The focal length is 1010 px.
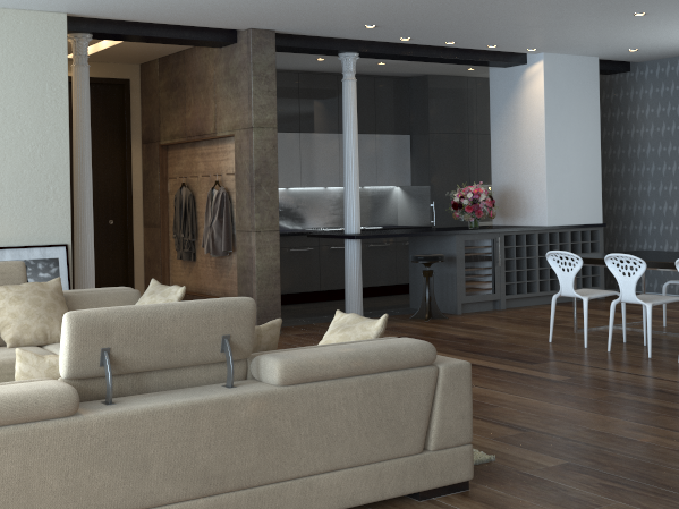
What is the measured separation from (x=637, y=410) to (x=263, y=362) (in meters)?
2.94

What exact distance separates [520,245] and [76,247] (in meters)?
5.14

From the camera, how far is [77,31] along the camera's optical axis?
907 centimetres

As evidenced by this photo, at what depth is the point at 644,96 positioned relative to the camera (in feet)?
41.8

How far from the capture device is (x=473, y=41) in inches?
423

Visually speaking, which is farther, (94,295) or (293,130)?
(293,130)

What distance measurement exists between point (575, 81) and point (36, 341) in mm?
7570

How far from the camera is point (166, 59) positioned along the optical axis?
37.6 ft

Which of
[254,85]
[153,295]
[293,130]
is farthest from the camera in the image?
[293,130]

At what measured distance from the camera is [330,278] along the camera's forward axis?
12.9 metres

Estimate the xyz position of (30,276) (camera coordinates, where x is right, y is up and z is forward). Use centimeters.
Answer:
(-261, -18, 860)

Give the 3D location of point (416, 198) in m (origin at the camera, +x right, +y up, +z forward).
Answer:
(1.08, 0.78, 14.00)

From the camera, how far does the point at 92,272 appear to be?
938cm

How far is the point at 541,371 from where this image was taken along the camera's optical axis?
7.59 meters

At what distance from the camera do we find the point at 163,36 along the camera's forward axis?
950 centimetres

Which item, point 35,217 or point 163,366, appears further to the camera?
point 35,217

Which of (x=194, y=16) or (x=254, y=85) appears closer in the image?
(x=194, y=16)

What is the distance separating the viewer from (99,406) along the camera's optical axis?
151 inches

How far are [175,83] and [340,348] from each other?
7526mm

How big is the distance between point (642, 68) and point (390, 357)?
9598 millimetres

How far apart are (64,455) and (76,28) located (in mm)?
6244

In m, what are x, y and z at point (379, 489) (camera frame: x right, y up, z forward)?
(0.17, -1.00, 4.35)

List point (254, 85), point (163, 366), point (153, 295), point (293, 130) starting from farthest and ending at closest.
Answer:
point (293, 130) > point (254, 85) > point (153, 295) > point (163, 366)
